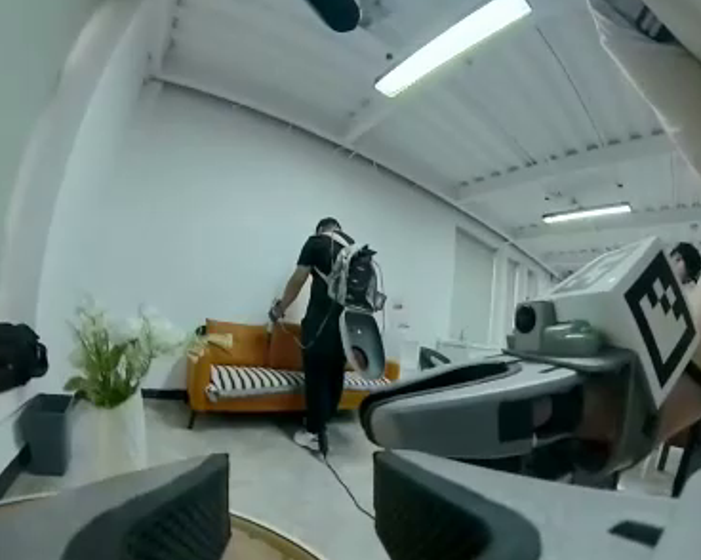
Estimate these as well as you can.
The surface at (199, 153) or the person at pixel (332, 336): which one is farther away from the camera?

the surface at (199, 153)

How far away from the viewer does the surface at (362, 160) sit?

3.36 metres

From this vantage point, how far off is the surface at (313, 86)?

2.47 metres

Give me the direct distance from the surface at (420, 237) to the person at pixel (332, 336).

2.51 metres

